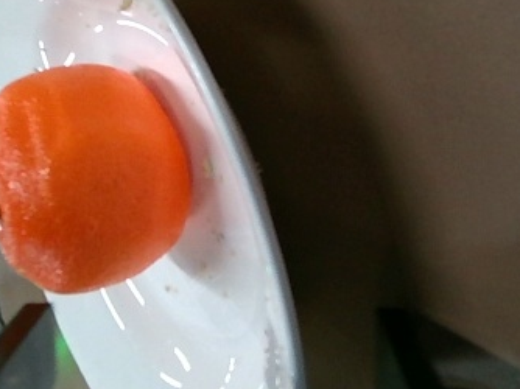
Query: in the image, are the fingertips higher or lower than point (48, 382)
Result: Higher
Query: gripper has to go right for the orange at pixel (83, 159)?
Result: No
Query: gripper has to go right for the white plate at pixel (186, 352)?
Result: No
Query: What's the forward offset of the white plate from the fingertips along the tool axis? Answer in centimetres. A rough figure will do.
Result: Around 5 cm
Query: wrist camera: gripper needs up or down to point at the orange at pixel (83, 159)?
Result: Up
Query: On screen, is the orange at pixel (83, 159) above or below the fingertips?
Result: Above
